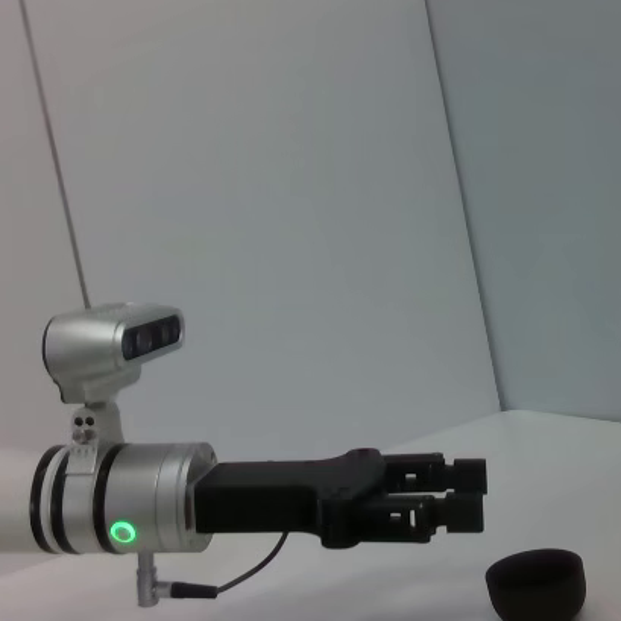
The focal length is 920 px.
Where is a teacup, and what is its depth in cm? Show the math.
Location: (536, 583)
Opposite edges: (488, 584), (586, 584)
Span in pixels = 586 - 488 = 98 px
Real span ~ 5.0 cm
Depth = focal length * real span / span in pixels = 920 * 5.0 / 98 = 46.9 cm
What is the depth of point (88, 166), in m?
0.798
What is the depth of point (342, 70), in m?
0.928
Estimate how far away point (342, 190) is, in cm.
92.2
